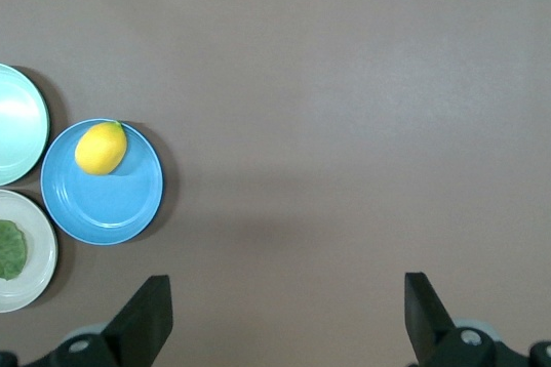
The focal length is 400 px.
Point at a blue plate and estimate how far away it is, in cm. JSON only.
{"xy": [106, 209], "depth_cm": 63.5}
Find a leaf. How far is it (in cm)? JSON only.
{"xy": [6, 253], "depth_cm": 64.4}
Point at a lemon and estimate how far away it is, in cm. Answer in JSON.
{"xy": [102, 146], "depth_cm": 58.3}
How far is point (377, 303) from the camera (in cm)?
62.3
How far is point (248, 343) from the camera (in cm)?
64.0
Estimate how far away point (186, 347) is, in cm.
64.8
